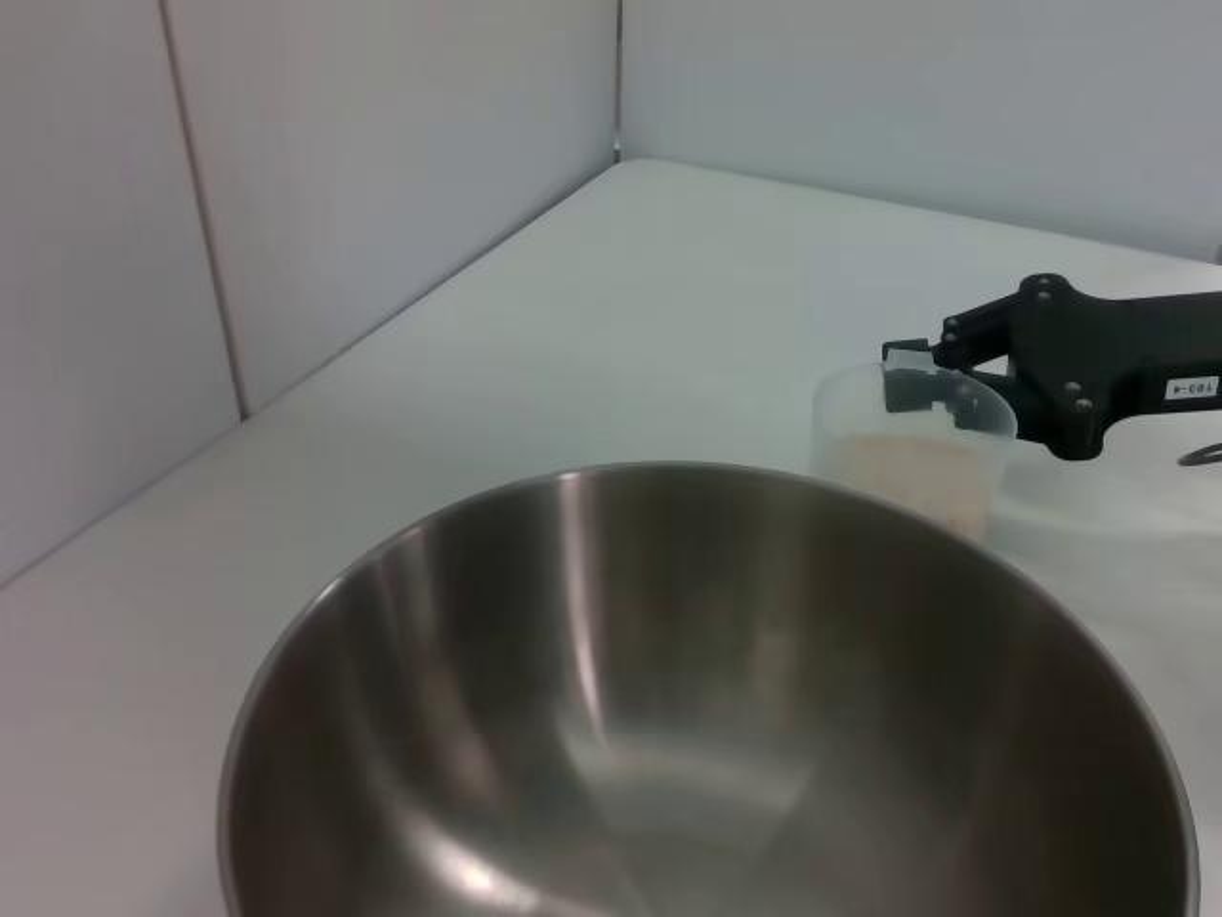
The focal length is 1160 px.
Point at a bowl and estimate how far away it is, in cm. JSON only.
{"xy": [631, 688], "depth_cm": 38.1}
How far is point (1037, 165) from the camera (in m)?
0.697
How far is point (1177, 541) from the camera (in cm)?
47.0
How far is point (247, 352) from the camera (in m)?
0.537
